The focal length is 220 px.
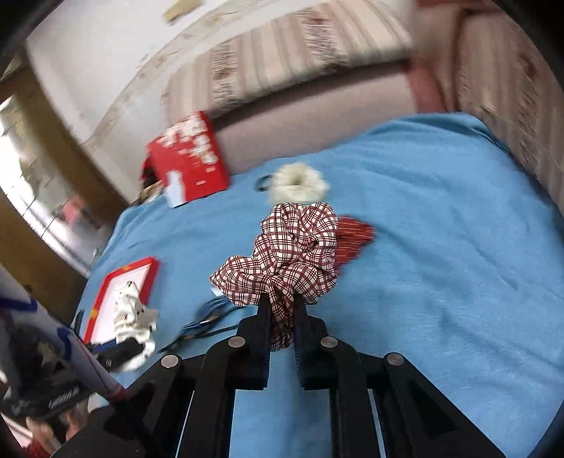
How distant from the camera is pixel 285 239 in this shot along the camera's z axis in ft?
0.36

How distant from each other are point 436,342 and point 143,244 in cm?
68.5

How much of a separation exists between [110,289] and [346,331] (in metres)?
0.62

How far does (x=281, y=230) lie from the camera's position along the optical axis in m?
0.11

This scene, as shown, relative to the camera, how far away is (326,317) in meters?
0.22

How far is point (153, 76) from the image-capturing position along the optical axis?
61.7 centimetres

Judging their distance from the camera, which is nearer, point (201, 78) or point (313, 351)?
point (313, 351)

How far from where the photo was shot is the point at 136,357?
0.13 metres

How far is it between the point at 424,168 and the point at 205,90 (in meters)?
0.56

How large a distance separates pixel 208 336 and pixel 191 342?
0.110 feet

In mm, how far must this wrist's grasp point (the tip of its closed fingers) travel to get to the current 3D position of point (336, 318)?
116

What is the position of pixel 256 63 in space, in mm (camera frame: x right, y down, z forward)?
(-55, -441, 398)

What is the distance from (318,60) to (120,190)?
1352 millimetres

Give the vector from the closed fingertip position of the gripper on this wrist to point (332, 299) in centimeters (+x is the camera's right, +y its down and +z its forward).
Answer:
(6.0, 2.9, 10.5)

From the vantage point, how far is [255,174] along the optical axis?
54.1cm

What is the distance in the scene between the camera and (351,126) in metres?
0.46

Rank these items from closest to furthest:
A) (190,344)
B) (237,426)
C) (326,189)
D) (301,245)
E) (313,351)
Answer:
1. (313,351)
2. (301,245)
3. (237,426)
4. (190,344)
5. (326,189)

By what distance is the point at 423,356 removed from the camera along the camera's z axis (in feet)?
0.47

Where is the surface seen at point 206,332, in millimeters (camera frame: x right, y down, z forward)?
(-102, 128, 274)

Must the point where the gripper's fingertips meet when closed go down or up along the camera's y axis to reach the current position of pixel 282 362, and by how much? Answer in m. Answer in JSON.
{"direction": "down", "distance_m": 0.093}

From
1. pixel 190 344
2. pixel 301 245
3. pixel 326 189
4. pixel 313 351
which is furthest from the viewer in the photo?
pixel 326 189

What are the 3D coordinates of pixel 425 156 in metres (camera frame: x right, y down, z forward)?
(0.268, -0.157, 0.307)

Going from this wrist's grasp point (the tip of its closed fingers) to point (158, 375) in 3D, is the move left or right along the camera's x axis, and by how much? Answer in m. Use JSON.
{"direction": "left", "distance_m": 0.042}

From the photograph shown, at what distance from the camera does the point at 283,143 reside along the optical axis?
536mm

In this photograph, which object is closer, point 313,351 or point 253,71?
point 313,351

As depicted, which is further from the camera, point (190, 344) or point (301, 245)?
point (190, 344)

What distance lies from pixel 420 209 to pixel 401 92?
350mm
